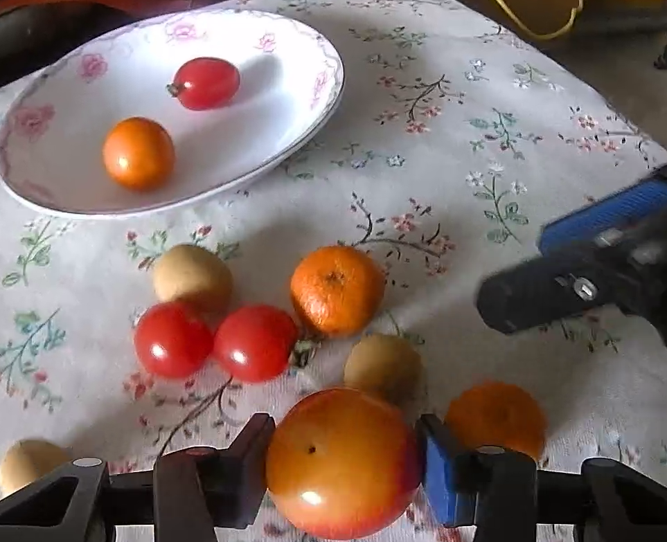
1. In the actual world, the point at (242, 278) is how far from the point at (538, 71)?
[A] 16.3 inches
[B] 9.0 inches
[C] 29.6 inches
[B] 9.0 inches
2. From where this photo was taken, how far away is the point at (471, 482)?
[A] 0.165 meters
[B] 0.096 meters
[B] 0.096 meters
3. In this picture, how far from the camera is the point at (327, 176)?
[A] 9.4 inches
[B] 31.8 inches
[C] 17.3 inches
[A] 9.4 inches
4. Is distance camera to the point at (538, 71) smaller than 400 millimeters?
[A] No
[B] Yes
[B] Yes
